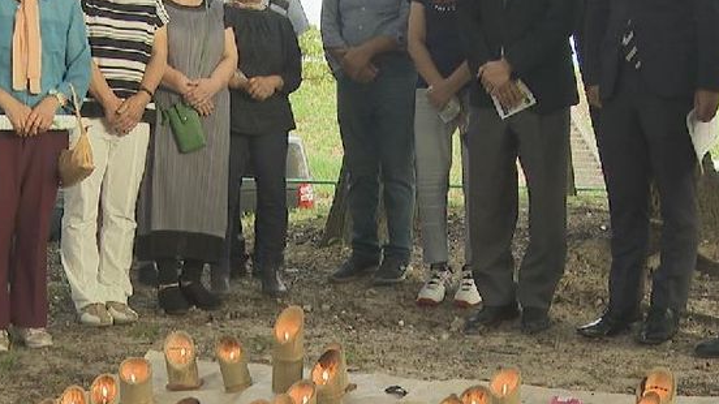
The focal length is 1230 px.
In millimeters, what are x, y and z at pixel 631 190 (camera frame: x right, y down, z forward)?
(1186, -48, 5307)

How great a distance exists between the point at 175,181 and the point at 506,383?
252 centimetres

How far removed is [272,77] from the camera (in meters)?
6.33

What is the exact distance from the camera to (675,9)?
507cm

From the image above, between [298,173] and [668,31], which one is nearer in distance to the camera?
[668,31]

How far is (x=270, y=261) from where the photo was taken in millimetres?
6462

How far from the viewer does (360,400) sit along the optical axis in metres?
4.34

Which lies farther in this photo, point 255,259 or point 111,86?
point 255,259

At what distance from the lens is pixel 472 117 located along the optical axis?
5646mm

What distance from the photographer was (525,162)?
5517 mm

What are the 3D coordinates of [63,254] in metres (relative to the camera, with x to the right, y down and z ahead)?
(-1.38, 0.25, 5.82)

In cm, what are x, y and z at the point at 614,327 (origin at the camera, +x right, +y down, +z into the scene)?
(113, 56, 540)

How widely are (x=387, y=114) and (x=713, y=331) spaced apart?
6.93ft

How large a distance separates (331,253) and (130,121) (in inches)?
109

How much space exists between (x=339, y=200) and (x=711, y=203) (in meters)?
2.66

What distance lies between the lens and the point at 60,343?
5428 millimetres

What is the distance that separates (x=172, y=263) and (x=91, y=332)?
0.60 m

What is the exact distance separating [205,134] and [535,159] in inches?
65.1

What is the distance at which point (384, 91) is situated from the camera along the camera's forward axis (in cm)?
657

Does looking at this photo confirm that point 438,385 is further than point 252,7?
No

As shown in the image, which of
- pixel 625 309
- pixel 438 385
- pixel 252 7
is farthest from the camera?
pixel 252 7

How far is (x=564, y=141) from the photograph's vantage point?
5508 millimetres

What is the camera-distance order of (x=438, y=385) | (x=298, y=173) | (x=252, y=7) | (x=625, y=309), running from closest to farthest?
(x=438, y=385), (x=625, y=309), (x=252, y=7), (x=298, y=173)
